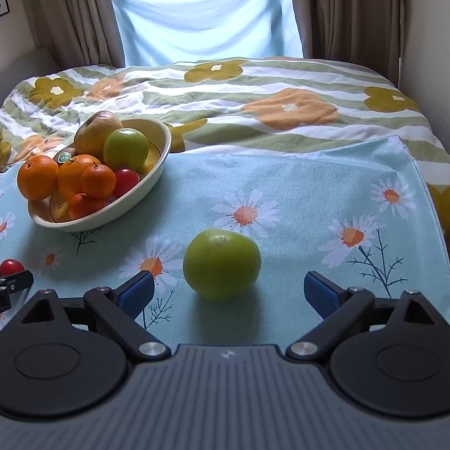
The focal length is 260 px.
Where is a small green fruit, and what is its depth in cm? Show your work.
Position in the image: (222, 261)
Edge pixels: (184, 259), (259, 272)
Apparent size = sqrt((259 - 184)**2 + (272 - 259)**2) = 76 px
True size ~ 5.0 cm
Depth = focal length * true size / apparent size = 260 * 5.0 / 76 = 17.1 cm
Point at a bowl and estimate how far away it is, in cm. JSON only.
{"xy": [42, 211], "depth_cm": 25.0}
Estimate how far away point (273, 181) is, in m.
0.258
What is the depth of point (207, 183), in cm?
26.9
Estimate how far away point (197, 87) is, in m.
0.891
